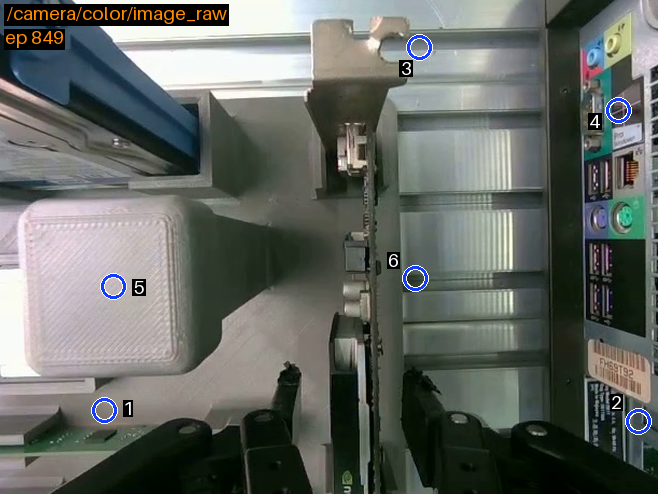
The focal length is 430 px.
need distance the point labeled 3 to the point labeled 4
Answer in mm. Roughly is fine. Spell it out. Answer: ninety-two millimetres
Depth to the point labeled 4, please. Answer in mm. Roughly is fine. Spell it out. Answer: one hundred sixty-seven millimetres
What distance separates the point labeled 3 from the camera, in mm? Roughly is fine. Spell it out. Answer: two hundred eight millimetres
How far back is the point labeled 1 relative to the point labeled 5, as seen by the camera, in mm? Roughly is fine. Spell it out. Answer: one hundred forty-one millimetres
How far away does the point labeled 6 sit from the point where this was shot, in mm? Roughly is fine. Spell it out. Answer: two hundred eleven millimetres
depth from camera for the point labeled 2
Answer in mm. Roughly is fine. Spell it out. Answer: one hundred eighty-six millimetres
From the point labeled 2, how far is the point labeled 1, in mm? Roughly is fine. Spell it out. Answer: two hundred fifty millimetres
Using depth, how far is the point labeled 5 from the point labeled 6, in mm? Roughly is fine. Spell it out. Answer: one hundred sixty-six millimetres
